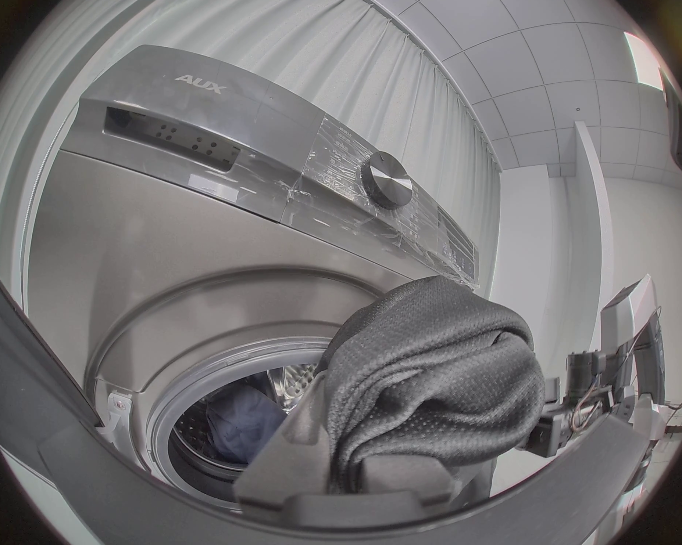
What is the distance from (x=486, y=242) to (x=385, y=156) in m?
2.33

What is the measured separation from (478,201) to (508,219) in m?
0.92

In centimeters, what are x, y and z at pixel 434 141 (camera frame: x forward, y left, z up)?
(114.7, -69.4, 96.9)

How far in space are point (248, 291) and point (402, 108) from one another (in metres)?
1.43

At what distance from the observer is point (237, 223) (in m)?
0.12

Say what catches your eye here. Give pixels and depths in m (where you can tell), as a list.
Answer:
- garment (435,372)
- blue cloth (241,427): 0.297 m

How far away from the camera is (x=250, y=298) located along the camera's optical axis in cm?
14.2

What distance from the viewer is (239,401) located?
341 millimetres

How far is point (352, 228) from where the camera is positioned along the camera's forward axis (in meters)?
0.17

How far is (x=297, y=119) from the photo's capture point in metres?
0.13

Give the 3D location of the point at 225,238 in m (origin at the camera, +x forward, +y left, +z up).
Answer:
(0.119, 0.080, 0.024)

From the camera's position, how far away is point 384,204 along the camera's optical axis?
0.560ft

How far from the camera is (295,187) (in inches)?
5.33

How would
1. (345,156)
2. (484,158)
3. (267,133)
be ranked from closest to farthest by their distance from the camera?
(267,133), (345,156), (484,158)

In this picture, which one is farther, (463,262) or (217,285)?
(463,262)

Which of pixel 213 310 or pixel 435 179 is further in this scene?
pixel 435 179

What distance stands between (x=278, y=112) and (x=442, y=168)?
59.34 inches

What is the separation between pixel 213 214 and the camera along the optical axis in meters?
0.11
